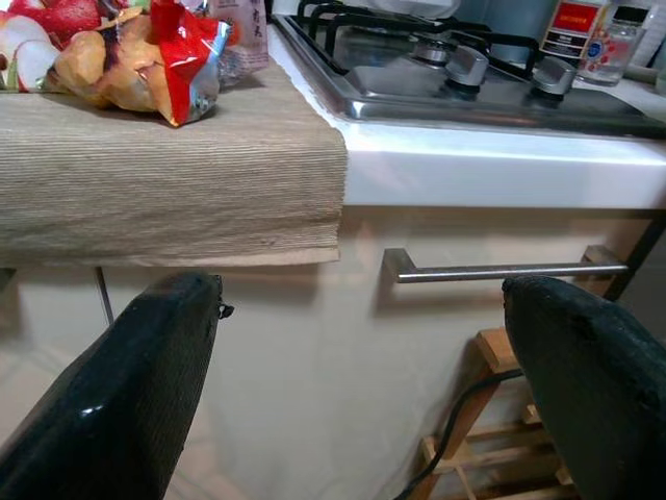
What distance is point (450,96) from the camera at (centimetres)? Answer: 30.0 centimetres.
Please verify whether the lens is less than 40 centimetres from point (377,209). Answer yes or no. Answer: Yes.
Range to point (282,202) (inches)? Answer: 8.9 inches.
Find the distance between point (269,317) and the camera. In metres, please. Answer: 0.308 metres.
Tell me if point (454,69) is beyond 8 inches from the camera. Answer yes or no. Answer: Yes.
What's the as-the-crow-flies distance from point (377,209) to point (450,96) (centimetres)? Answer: 10.5 centimetres.
